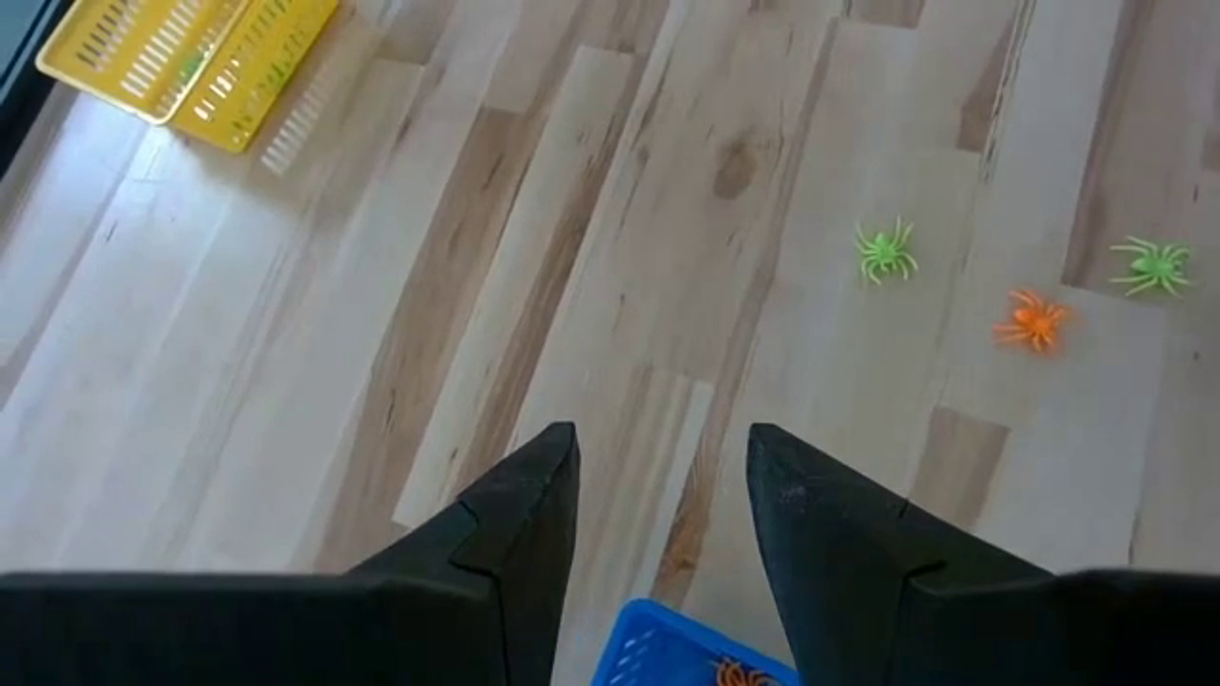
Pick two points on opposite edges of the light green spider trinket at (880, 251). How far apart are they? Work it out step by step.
Physical size ≈ 2.1 cm
Endpoints: (860, 254), (905, 248)
Apparent size = √((905 - 860)² + (254 - 248)²) = 45 px
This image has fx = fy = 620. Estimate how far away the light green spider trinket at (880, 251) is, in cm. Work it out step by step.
Distance = focal length · physical size / apparent size = 620 · 2.1 / 45 = 28.9 cm
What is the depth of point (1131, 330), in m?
0.26
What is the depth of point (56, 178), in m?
0.40
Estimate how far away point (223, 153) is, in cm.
38.2
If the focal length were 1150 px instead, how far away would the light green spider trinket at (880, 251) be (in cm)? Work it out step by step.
Distance = focal length · physical size / apparent size = 1150 · 2.1 / 45 = 53.7 cm
